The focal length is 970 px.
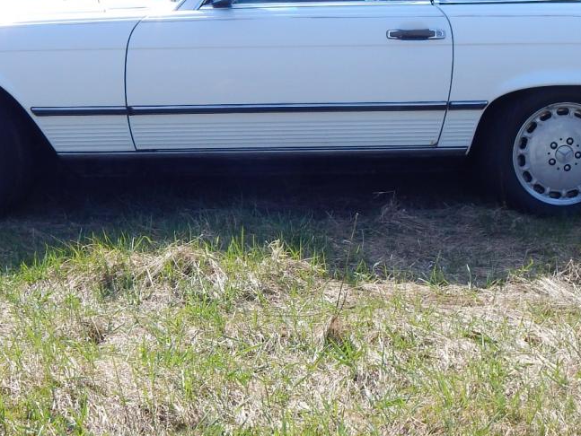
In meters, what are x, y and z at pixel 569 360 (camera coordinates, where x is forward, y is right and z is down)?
(2.99, 0.86, 0.44)

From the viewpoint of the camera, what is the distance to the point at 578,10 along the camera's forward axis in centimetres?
440

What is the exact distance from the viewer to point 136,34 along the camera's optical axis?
13.9 feet

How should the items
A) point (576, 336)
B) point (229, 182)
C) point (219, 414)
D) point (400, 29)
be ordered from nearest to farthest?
point (219, 414) → point (576, 336) → point (400, 29) → point (229, 182)

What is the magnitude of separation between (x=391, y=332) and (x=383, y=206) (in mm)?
1575

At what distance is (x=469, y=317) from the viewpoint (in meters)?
3.33

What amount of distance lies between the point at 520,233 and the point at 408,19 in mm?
1077

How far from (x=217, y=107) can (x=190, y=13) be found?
1.43 ft

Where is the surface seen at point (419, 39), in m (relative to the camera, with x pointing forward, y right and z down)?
(4.27, 0.57, -0.79)

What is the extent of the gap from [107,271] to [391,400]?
1410 millimetres

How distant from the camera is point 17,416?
8.69ft

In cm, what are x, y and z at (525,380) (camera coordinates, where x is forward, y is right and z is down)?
(282, 68, 47)

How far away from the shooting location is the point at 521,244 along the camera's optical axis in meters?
4.16

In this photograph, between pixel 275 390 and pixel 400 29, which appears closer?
pixel 275 390

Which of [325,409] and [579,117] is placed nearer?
[325,409]

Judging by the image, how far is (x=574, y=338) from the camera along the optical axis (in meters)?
3.13

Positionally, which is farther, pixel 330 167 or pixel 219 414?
pixel 330 167

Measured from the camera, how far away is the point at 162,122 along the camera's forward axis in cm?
431

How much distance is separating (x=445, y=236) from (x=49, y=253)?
1.68 m

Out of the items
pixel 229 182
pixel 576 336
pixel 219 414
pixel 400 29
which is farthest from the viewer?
pixel 229 182

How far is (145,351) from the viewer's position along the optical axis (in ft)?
9.88

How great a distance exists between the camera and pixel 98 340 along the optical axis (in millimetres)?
3173

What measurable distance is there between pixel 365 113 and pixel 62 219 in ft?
4.88
